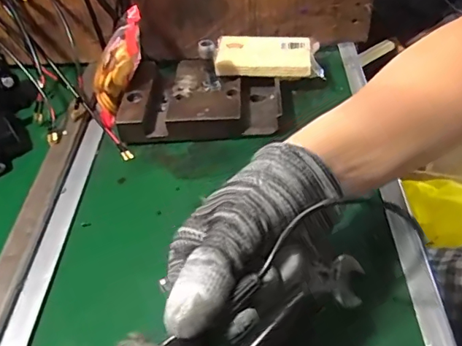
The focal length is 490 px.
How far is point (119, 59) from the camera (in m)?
0.455
